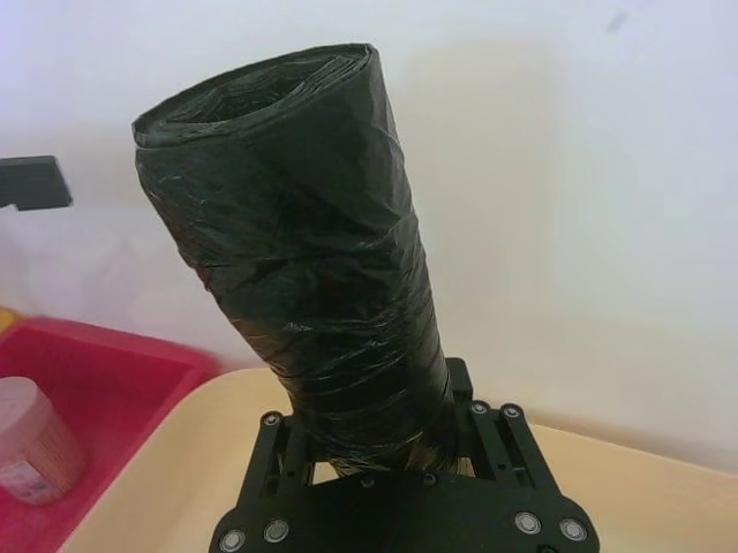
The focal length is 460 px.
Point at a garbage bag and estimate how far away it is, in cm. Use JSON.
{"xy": [272, 177], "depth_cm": 7.6}
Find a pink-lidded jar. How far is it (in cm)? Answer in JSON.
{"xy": [42, 457], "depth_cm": 29.0}
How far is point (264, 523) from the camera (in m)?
0.10
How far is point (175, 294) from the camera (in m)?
0.30
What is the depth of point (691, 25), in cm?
14.1
